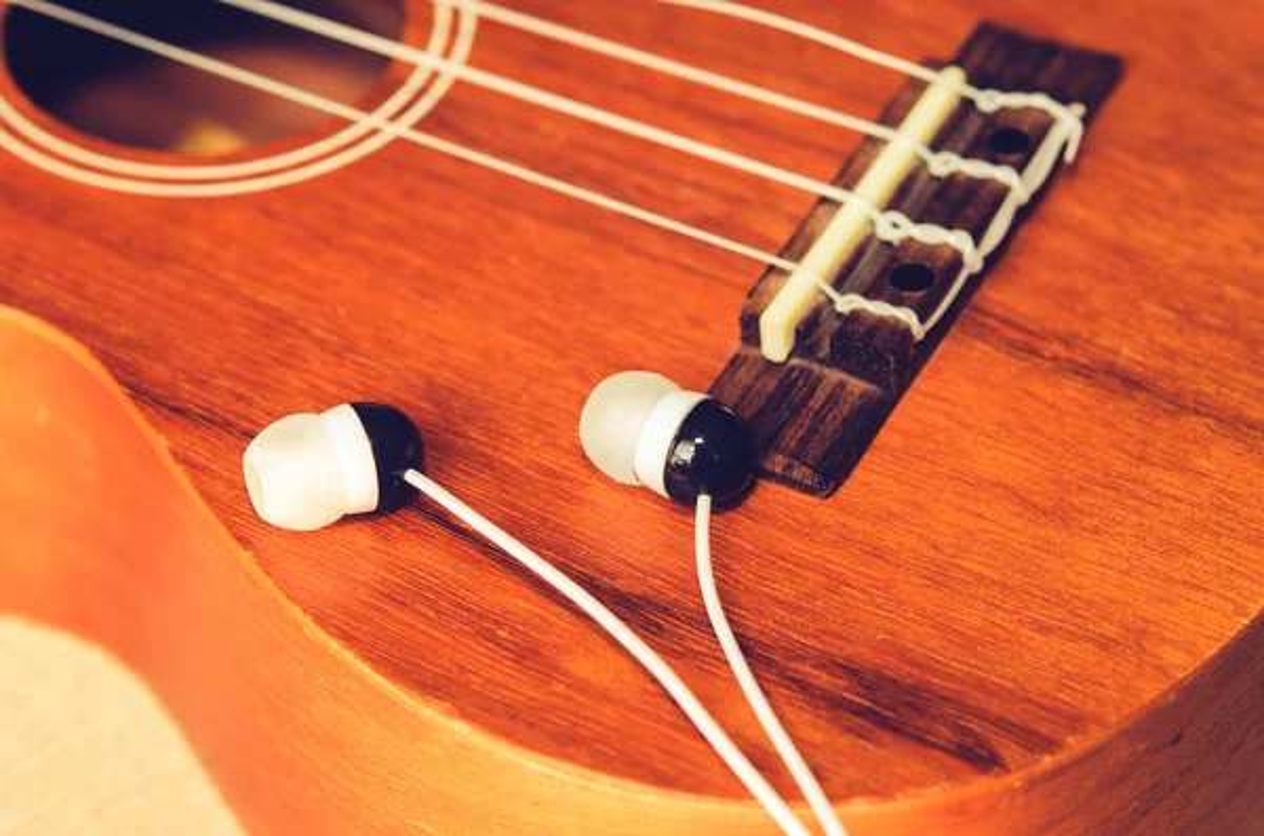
The physical width of the white earbud at [331, 466] comes out to 12 mm.
The distance from the camera to the white earbud at [331, 466] is 275 mm.
The length of the white earbud at [331, 466] is about 21 mm.
